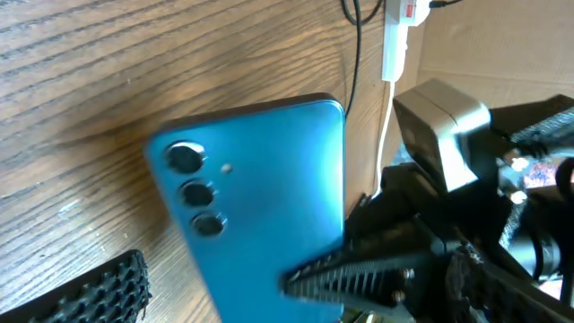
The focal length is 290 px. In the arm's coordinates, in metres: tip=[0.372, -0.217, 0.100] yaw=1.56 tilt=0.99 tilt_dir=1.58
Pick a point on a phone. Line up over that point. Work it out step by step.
Phone: at (246, 161)
Going straight down, the gripper lands at: (188, 217)
Error right in the picture ≈ 0.016 m
Error up in the picture ≈ 0.023 m
Picture right, in the arm's axes = (cos(yaw), sin(yaw)) = (cos(1.56), sin(1.56)) = (0.011, 1.000)
Picture up, in the arm's axes = (-sin(yaw), cos(yaw)) = (-1.000, 0.011)
Move = error right * picture right + error up * picture up = 0.016 * (0.011, 1.000) + 0.023 * (-1.000, 0.011) = (-0.023, 0.016) m
Target = tip + move = (0.372, -0.217) + (-0.023, 0.016) = (0.349, -0.201) m
Distance to move = sqrt((-0.023)^2 + 0.016^2) = 0.028 m
Lined up before moving (within 0.02 m)? 0.028 >= 0.02, so no
